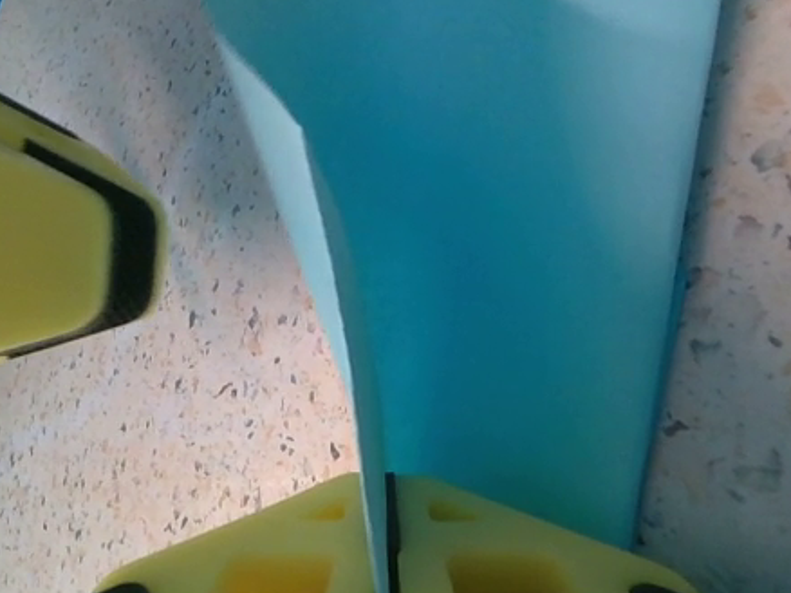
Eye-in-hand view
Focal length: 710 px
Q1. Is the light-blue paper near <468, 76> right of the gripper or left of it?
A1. right

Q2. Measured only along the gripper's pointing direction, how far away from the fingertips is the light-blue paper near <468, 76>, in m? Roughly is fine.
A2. 0.05

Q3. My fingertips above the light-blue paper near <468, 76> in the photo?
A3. no

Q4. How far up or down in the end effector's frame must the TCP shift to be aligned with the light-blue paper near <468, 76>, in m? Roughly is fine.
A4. 0.05 up

